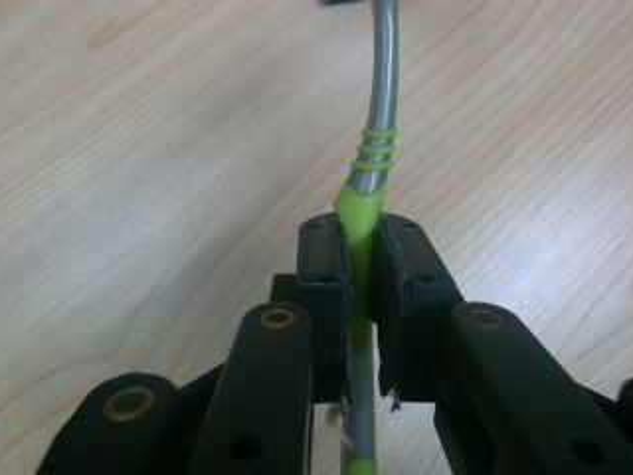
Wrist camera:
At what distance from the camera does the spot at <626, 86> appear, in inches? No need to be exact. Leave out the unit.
7
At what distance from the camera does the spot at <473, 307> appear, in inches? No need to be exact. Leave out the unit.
3
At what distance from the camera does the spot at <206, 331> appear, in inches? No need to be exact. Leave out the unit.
7
